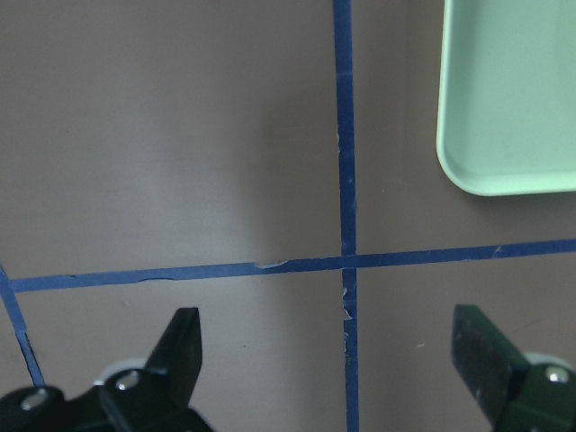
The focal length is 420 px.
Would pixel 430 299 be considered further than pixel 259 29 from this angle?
Yes

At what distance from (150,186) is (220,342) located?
0.12 m

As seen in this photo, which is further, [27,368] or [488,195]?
[27,368]

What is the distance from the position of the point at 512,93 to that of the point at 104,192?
25.4 centimetres

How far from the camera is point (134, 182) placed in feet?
0.86

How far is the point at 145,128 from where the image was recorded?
0.825 feet

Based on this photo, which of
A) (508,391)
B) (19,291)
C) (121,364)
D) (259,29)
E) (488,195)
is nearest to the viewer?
(508,391)

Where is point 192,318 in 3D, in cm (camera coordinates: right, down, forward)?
(-3.3, 3.3, 13.3)

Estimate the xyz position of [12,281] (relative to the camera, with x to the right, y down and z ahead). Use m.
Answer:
(-0.195, 0.046, 0.288)

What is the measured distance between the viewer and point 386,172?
26.2cm

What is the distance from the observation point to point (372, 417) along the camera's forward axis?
0.34 meters

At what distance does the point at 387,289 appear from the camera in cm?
29.3

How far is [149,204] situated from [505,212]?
9.02 inches

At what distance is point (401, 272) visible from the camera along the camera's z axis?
288 mm

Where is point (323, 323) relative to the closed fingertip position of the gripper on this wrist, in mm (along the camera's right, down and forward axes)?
(9, 40, 143)

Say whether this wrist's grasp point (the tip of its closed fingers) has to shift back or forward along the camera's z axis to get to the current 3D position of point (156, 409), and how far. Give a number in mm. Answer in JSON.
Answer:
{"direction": "back", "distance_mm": 73}

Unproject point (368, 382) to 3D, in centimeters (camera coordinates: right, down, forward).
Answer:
(5.6, 12.9, 32.2)

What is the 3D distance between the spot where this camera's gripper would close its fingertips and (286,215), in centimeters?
12.1

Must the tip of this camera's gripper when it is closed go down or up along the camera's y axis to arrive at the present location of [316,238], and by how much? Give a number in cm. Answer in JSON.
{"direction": "up", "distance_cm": 2.3}

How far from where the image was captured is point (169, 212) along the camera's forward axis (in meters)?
0.27

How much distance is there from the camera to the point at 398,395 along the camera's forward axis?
32.7 cm

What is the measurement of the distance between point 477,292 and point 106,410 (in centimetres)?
26.5

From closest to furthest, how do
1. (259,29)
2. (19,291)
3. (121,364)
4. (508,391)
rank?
1. (508,391)
2. (259,29)
3. (19,291)
4. (121,364)

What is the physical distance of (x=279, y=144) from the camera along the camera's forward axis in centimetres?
25.5

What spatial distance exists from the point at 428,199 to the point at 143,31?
196 millimetres

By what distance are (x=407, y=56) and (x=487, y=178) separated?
0.09m

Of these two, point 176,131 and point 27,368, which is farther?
point 27,368
